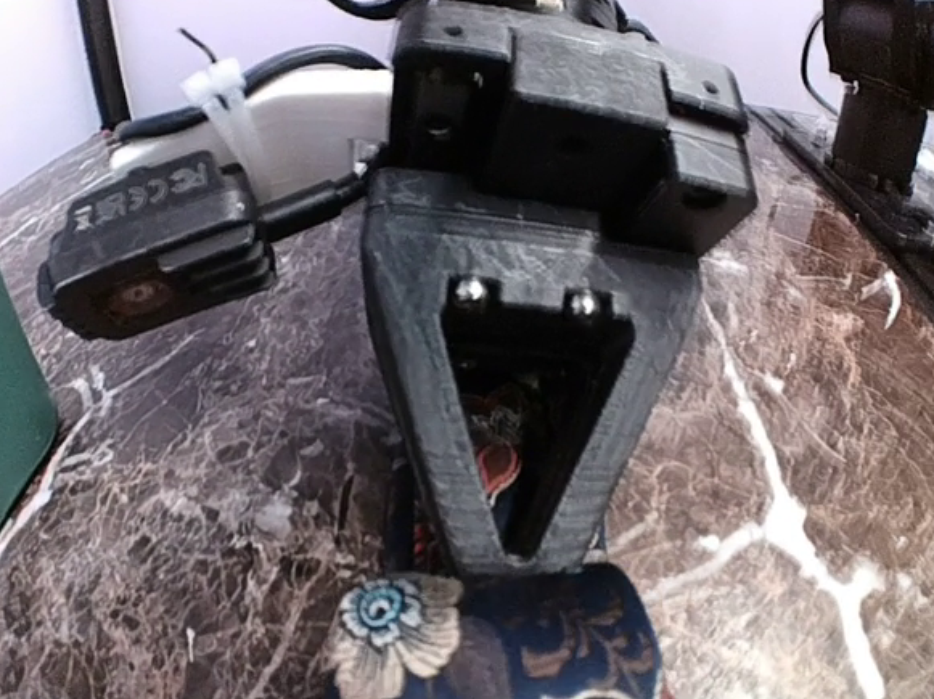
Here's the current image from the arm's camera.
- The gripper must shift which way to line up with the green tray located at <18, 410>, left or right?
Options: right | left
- left
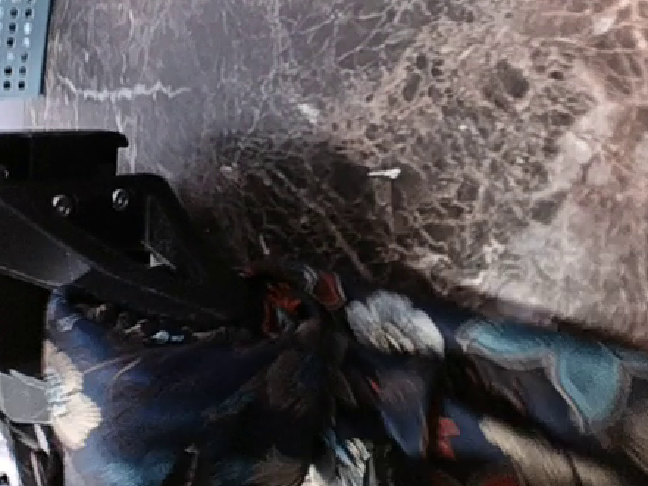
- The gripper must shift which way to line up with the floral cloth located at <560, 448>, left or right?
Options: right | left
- right
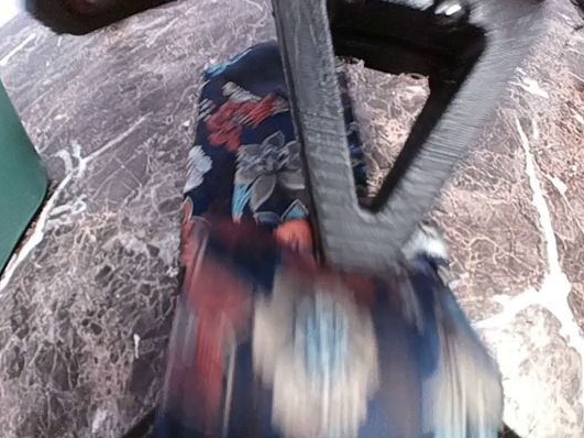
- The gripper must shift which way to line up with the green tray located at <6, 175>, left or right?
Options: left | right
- left
